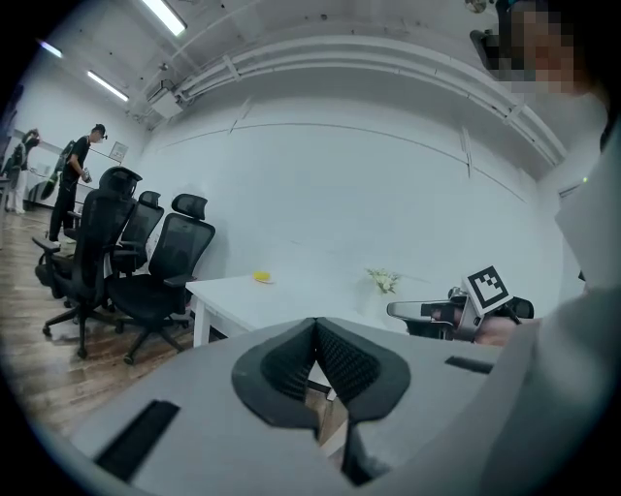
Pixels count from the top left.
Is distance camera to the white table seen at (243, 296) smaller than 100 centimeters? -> Yes.
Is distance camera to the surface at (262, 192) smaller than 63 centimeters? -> No.
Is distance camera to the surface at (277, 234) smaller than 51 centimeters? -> No.
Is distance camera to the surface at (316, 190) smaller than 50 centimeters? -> No.
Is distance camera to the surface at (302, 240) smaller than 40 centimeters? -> No.
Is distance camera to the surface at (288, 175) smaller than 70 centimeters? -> No.
